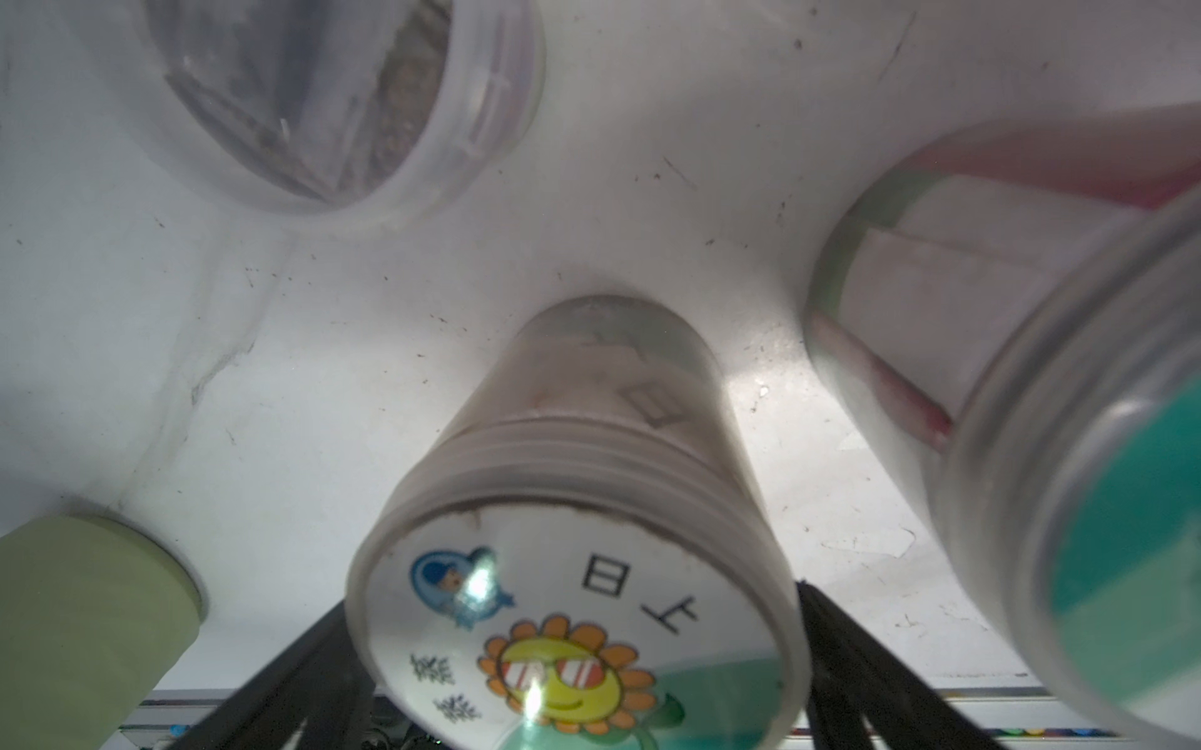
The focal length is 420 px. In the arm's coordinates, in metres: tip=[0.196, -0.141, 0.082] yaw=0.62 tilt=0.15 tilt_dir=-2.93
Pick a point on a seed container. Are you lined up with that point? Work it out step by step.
Seed container: pixel (570, 615)
Spot straight below the gripper: (616, 438)
Offset right in the image ≈ 0.000 m
Offset up in the image ≈ 0.024 m (measured parallel to the ground, though from here the point appears below the landing spot)
Image right, in the arm's axes = (cos(yaw), sin(yaw)) = (cos(0.62), sin(0.62)) = (0.814, 0.581)
Image up, in the arm's axes = (-sin(yaw), cos(yaw)) = (-0.581, 0.814)
Move = offset right * image right + offset up * image up = 0.000 * (0.814, 0.581) + 0.024 * (-0.581, 0.814) = (-0.014, 0.020) m
Target = tip + move = (0.196, -0.141) + (-0.014, 0.020) = (0.182, -0.121) m
Distance to move = sqrt((-0.014)^2 + 0.020^2) = 0.024 m
Lined up (within 0.02 m)? 0.024 >= 0.02, so no
